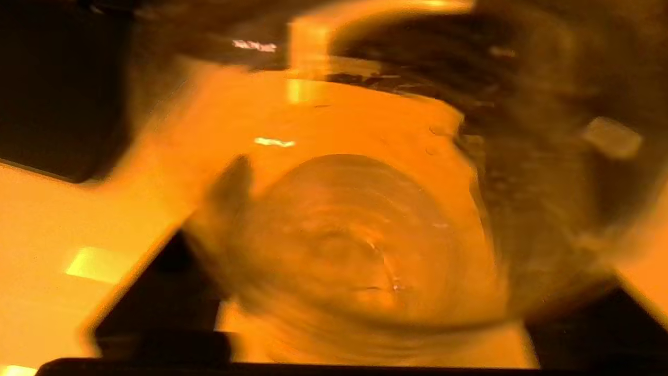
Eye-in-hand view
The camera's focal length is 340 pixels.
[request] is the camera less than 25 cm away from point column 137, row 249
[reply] yes
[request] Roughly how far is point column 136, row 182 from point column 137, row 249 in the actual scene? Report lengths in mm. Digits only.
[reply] 39
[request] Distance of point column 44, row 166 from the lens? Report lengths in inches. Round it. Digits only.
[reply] 7
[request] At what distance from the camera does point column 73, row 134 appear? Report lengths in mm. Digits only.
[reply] 181
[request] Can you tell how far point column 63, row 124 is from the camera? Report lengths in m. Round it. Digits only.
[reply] 0.18
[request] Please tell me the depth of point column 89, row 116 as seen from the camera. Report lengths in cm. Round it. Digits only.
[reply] 19
